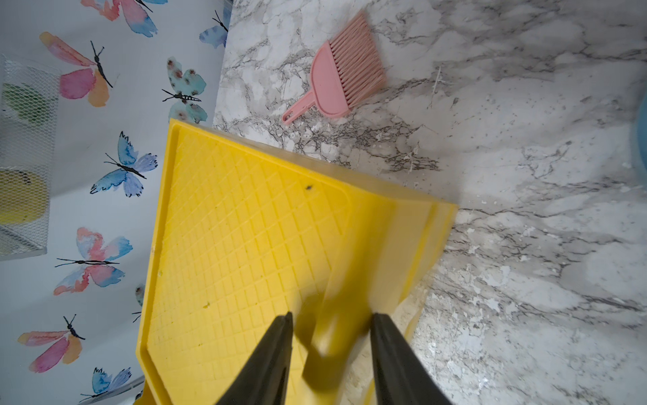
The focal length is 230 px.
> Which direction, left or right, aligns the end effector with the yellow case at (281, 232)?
Left.
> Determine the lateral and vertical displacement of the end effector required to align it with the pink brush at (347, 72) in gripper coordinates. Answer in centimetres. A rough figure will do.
It's 3 centimetres to the right and 10 centimetres up.
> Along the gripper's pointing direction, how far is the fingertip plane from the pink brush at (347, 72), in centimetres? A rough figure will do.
32 centimetres.
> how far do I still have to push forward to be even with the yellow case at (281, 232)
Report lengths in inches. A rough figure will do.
1 inch.
